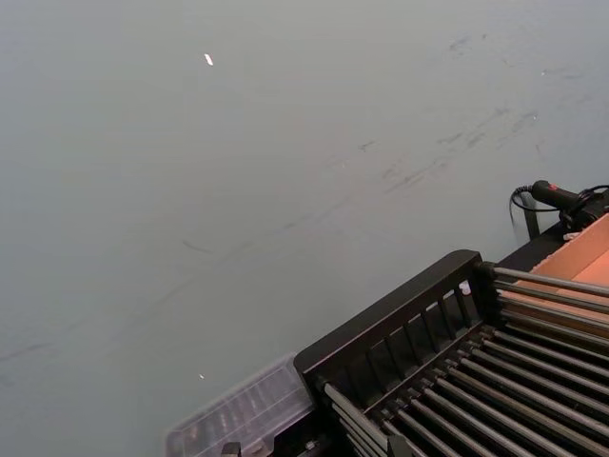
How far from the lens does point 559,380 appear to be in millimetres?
315

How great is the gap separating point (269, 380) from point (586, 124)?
63.2 centimetres

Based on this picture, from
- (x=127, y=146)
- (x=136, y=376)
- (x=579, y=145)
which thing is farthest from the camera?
(x=579, y=145)

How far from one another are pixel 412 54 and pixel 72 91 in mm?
362

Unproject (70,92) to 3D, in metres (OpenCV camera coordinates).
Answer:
(-0.217, -0.124, 0.342)

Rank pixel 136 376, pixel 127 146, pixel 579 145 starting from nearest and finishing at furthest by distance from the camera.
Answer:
pixel 127 146
pixel 136 376
pixel 579 145

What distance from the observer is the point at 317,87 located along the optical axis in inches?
16.20

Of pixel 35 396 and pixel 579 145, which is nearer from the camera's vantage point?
pixel 35 396

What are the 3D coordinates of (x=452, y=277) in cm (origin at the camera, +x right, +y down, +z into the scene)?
(15.1, 5.1, 39.4)

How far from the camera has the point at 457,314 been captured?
16.64 inches

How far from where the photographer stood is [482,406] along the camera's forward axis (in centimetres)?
32.5

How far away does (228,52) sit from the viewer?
0.37 meters

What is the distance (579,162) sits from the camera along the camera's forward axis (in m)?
0.63

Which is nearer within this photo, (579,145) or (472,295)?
(472,295)

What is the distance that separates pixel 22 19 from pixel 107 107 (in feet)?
0.28

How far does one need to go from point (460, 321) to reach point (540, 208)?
11.20 inches

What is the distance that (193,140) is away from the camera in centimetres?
39.0

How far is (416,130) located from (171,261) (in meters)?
0.34

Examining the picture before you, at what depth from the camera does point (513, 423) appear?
0.973ft

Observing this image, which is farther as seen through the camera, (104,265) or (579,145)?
(579,145)

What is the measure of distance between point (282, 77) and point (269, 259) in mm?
210

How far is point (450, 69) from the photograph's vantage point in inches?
18.56

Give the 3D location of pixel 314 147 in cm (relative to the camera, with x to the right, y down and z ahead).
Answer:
(0.8, -9.5, 43.9)
